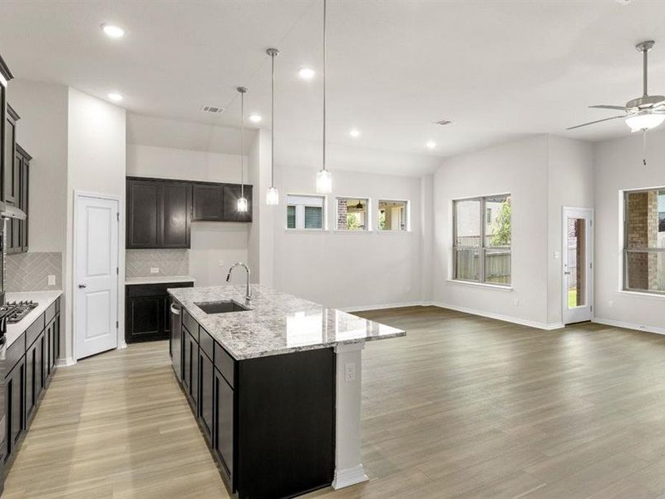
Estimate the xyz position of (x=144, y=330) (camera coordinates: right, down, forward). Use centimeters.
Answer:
(-279, 120, 582)

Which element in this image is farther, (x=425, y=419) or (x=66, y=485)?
(x=425, y=419)

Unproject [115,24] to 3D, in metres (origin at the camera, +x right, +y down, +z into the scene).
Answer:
(-1.88, -1.94, 3.38)

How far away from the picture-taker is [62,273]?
4647 mm

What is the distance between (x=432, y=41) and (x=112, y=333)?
17.3ft

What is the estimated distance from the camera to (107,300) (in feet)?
17.4

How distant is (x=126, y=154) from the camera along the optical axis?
21.0ft

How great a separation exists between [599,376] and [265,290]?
3.90 m

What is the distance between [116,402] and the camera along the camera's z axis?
368 centimetres

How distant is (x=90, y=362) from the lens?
4.85m

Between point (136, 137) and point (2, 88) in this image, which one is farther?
point (136, 137)

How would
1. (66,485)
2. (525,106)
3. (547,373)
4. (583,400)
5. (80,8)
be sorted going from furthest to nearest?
(525,106), (547,373), (583,400), (80,8), (66,485)

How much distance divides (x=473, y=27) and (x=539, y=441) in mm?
3433

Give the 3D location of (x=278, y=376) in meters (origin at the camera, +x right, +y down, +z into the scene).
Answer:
(-0.32, 0.73, 2.29)

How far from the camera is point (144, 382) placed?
4.21 m

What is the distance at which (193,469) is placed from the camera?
262cm

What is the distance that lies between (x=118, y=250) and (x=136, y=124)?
1.98 meters

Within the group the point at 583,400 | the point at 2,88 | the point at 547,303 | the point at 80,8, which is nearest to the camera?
the point at 2,88

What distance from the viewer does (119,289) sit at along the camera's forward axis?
549cm

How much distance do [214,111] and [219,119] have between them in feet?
1.30

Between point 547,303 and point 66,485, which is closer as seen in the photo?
point 66,485

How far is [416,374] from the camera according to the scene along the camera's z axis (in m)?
4.58

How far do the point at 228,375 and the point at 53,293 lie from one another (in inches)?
129
